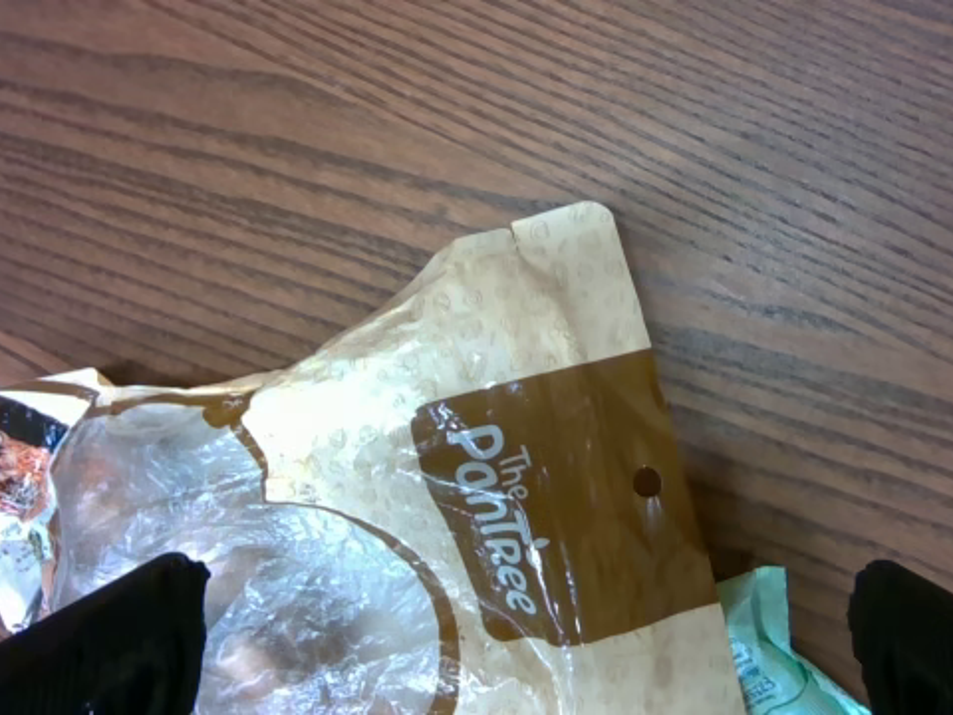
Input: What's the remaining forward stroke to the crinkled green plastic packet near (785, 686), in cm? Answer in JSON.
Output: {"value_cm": 5.1}
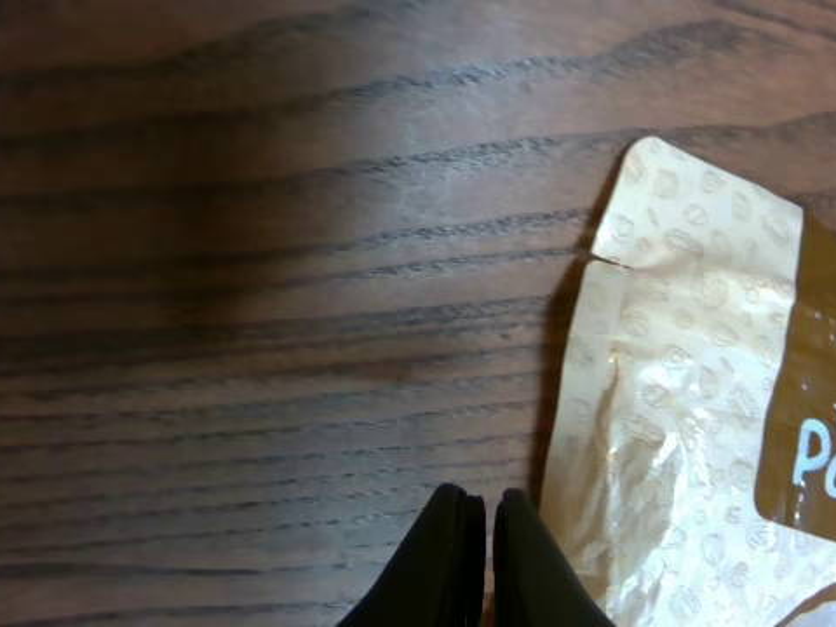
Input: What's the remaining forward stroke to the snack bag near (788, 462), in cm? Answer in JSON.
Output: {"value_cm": 2.3}
